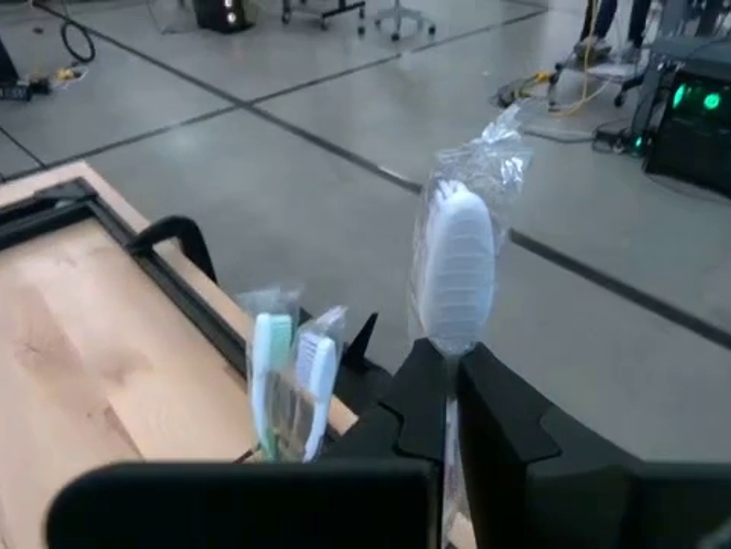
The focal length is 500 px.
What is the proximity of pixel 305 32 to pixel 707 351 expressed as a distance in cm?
402.5

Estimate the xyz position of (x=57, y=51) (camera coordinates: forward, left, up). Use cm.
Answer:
(411.1, 244.3, 177.6)

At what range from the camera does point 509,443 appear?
0.205 feet

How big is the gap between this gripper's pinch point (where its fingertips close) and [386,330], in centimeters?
152.6

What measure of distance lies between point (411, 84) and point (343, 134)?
87.1cm

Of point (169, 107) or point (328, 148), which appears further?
point (169, 107)

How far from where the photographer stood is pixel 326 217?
2.150 metres

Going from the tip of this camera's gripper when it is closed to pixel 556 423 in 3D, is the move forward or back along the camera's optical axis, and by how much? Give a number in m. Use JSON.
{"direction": "back", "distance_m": 0.042}

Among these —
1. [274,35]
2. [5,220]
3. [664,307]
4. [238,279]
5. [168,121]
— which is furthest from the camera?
[274,35]

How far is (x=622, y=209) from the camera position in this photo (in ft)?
6.853

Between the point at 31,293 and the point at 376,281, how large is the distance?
132.1 cm

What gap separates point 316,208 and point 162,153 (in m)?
1.046

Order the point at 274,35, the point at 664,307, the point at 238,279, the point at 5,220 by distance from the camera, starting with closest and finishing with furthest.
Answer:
the point at 5,220, the point at 664,307, the point at 238,279, the point at 274,35

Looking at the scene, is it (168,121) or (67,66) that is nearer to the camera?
(168,121)

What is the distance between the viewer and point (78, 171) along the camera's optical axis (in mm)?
732

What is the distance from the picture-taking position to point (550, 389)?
1.407 metres

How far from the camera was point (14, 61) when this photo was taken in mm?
3873

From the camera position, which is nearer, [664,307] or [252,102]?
[664,307]

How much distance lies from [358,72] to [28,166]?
2.115 metres

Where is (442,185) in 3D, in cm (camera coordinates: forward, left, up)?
(9.8, -1.5, 1.8)

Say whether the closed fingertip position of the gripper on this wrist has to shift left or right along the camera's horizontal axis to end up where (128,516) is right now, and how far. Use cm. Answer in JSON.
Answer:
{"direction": "left", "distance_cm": 3.6}

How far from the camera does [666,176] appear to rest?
2280mm

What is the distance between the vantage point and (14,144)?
9.403ft

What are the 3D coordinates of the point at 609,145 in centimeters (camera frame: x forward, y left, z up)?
(253.1, -129.9, 68.3)

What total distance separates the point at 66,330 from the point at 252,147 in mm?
2347

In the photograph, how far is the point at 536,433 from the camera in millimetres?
64

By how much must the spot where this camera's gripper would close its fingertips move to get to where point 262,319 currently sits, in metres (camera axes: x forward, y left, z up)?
(0.113, 0.063, -0.001)
